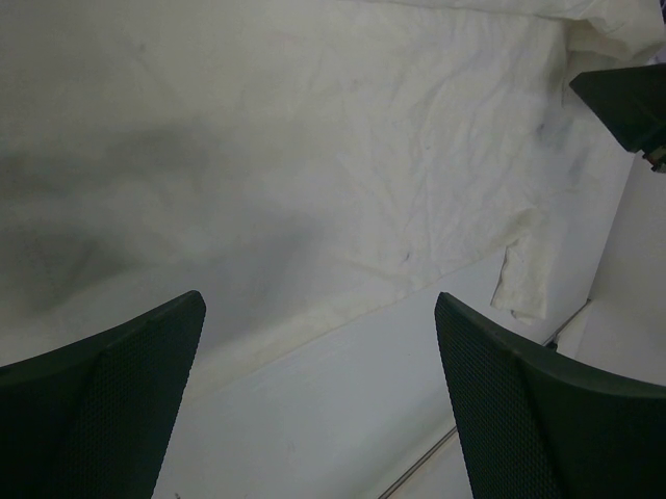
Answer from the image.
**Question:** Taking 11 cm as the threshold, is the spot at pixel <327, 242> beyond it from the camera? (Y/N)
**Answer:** Y

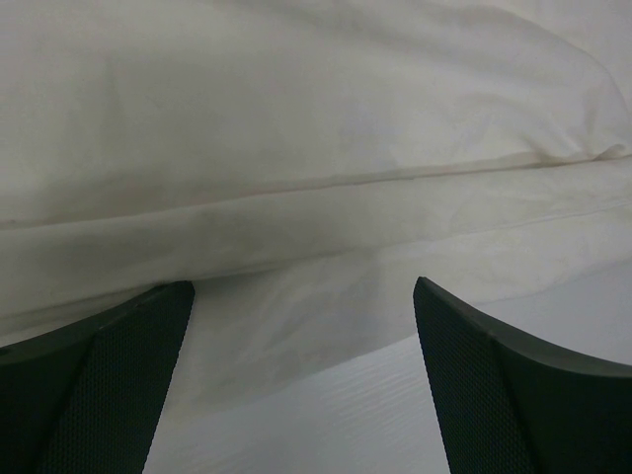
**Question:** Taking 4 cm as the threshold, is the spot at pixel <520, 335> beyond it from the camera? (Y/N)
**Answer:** Y

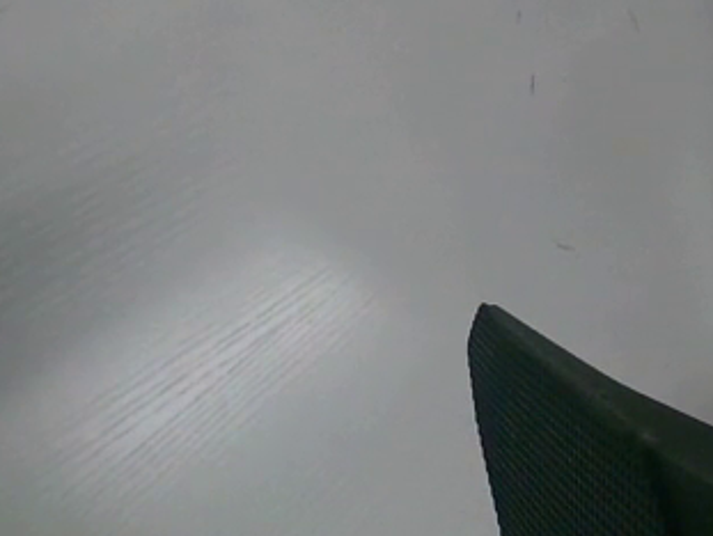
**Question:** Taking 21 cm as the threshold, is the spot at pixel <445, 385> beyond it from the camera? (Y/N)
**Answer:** Y

